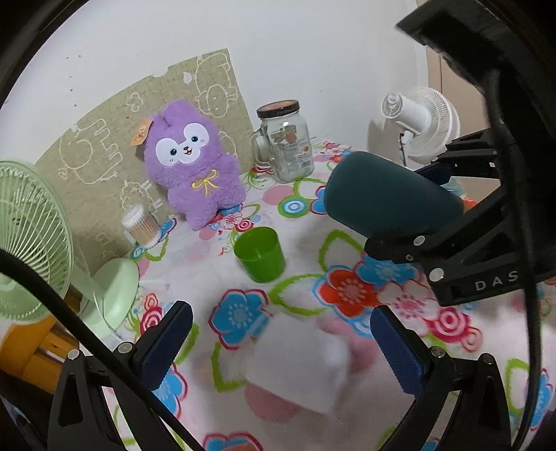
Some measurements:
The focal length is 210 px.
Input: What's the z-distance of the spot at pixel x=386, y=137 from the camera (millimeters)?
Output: 737 mm
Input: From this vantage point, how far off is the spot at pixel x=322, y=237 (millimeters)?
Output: 277 mm
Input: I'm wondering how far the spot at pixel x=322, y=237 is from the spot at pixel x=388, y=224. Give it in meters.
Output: 0.156 m
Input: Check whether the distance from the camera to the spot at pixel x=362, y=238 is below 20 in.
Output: yes
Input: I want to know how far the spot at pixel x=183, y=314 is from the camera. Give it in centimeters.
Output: 9.7 cm
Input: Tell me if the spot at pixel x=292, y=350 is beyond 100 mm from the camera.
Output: yes
